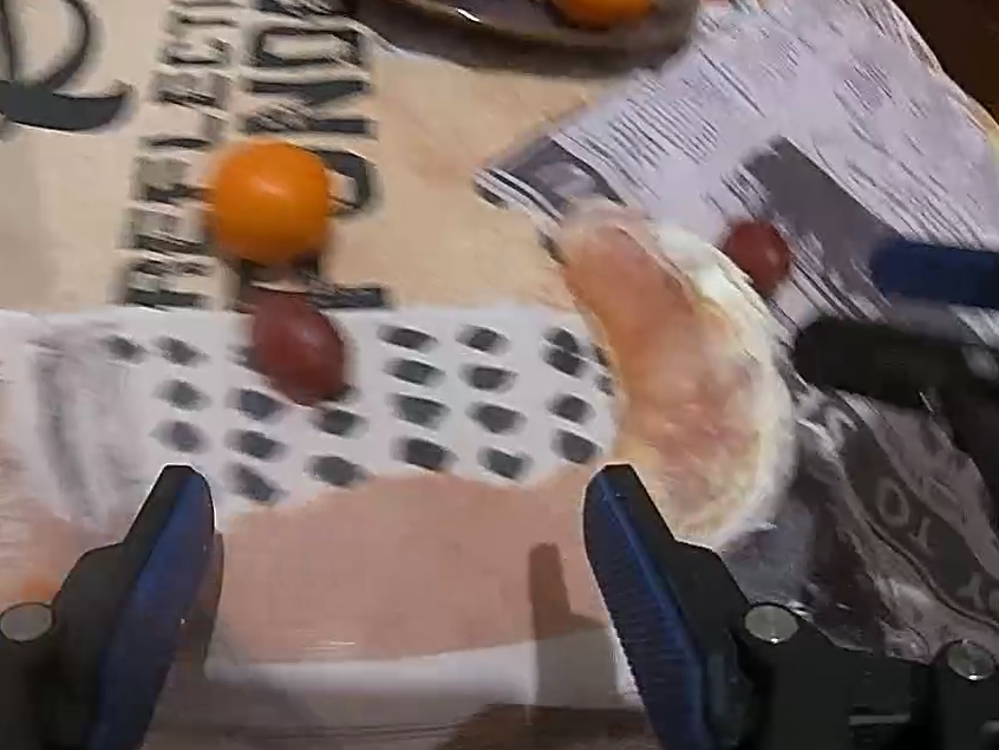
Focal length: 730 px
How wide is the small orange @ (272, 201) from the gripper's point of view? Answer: About 31mm across.
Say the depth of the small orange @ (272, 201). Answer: 174mm from the camera.
